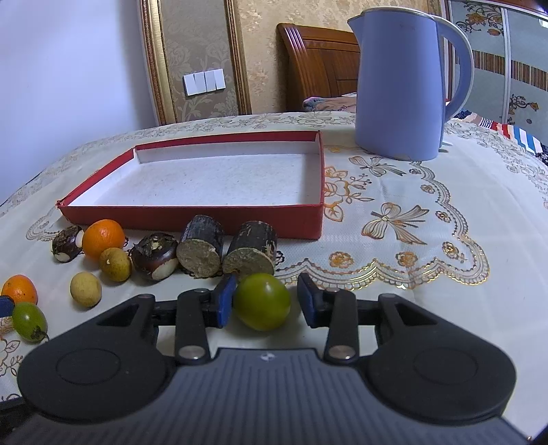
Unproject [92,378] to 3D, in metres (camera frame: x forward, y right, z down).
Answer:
(0.039, -0.040, 0.037)

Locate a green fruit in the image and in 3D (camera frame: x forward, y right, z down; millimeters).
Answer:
[262,301], at (118, -3, 40)

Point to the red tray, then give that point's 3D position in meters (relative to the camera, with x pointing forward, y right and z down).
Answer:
[191, 215], at (0.205, -0.063, -0.002)

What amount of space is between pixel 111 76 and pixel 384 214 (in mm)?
1058

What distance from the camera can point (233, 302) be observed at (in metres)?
0.125

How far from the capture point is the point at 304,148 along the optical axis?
344 millimetres

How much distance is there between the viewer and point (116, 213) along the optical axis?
230mm

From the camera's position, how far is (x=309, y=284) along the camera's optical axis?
112mm

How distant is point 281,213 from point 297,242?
3.0 centimetres

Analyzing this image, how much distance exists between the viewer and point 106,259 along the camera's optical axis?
6.84 inches

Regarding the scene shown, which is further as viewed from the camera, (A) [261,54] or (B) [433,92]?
(A) [261,54]

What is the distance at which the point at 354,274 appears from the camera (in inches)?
6.71

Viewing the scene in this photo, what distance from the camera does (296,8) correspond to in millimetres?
979

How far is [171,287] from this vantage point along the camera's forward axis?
0.578 ft

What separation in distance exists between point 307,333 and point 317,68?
1.265 m

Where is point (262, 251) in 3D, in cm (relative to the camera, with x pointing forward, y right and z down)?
(15.9, -0.4, 2.1)

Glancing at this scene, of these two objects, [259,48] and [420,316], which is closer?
[420,316]

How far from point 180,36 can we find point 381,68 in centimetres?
85.1

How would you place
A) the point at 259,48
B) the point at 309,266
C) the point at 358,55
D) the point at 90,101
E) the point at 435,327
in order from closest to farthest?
1. the point at 435,327
2. the point at 309,266
3. the point at 90,101
4. the point at 259,48
5. the point at 358,55
